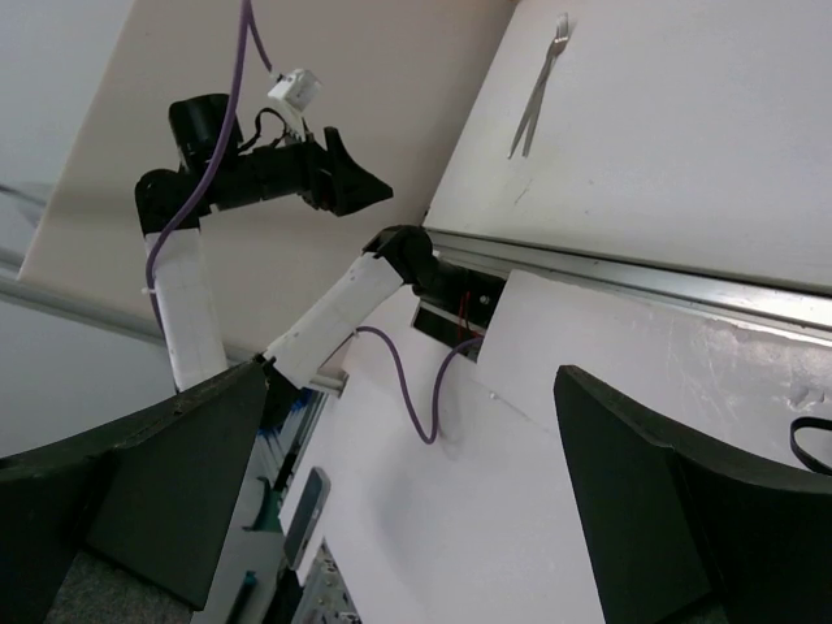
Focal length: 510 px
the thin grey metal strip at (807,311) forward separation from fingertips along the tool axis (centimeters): 15
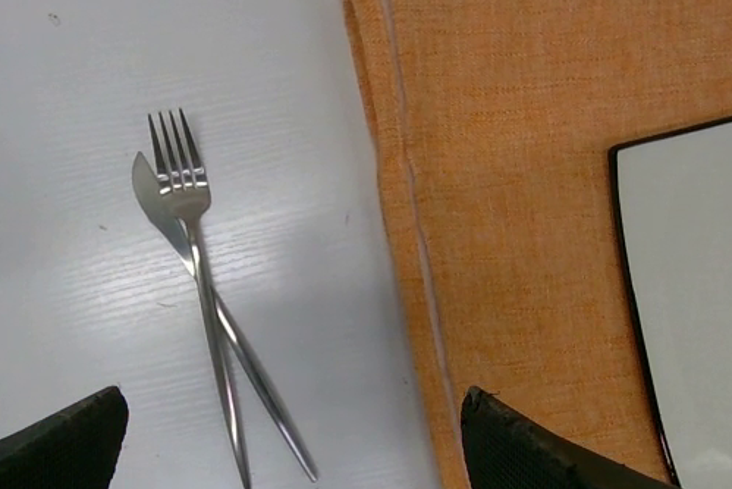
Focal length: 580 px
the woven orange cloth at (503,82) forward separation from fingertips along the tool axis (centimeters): 22
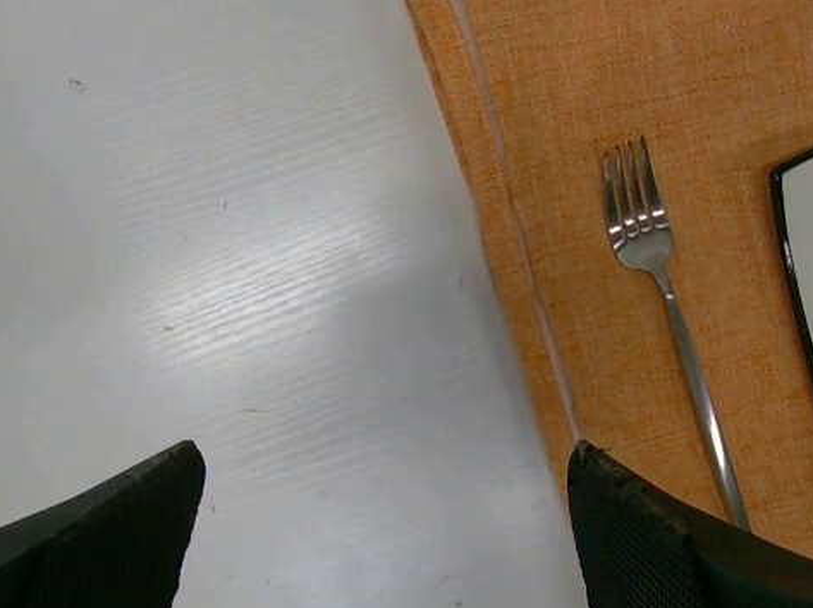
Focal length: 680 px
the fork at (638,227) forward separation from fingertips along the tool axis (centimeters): 16
